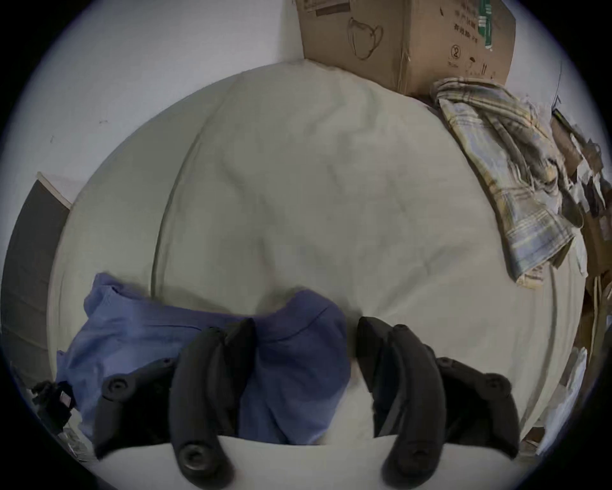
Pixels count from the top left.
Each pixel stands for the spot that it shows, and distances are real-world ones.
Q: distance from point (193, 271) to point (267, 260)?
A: Approx. 6 cm
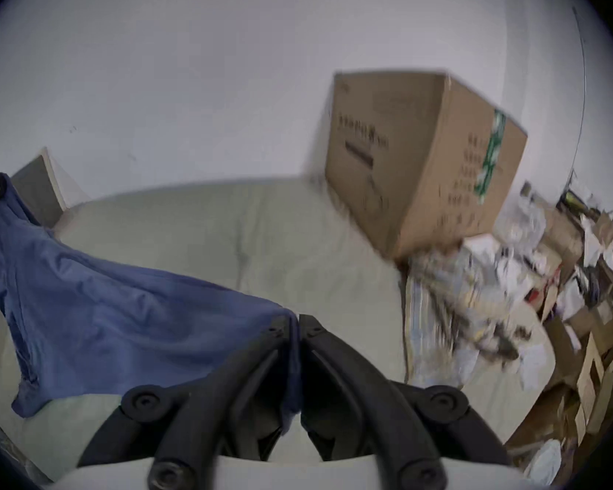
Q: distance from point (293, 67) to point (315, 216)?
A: Approx. 63 cm
